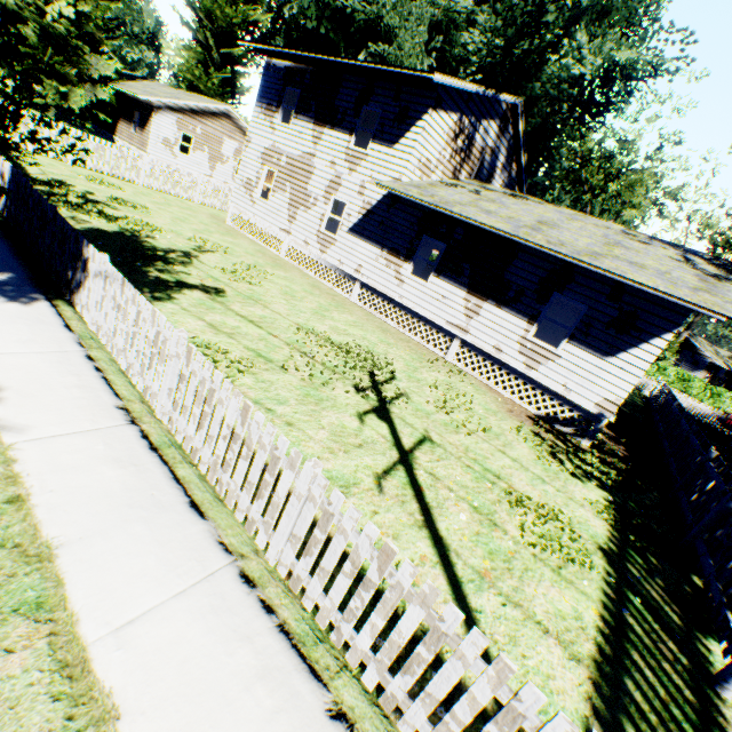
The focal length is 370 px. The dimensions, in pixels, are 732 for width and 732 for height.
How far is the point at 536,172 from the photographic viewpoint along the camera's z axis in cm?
2994

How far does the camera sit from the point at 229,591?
125 inches

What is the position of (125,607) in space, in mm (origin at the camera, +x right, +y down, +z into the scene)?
(-1832, 1841, 2785)

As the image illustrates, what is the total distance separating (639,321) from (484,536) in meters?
8.18

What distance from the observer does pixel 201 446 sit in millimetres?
4273

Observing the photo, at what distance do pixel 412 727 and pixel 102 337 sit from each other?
6.24 m

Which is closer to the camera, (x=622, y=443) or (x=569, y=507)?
(x=569, y=507)

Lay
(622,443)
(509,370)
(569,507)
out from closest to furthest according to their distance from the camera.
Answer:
(569,507)
(509,370)
(622,443)

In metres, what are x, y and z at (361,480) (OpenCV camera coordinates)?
(-0.06, 1.69, 5.39)

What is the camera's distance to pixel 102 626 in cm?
263

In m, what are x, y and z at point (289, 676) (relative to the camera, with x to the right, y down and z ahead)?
(-0.59, 2.39, 2.82)

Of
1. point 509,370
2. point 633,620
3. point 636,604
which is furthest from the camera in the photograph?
point 509,370

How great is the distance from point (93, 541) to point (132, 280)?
7093 mm

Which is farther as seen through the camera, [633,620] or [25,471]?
[633,620]

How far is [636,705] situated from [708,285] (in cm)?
1019

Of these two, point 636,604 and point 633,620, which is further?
point 636,604

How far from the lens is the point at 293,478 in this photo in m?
3.38

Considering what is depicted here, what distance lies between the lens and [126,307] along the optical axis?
5.15 m

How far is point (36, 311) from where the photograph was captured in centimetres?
572

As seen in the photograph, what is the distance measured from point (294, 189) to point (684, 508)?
59.4 ft

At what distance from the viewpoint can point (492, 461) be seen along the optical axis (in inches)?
301

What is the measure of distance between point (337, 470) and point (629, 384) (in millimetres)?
9141

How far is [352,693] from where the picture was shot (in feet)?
9.43
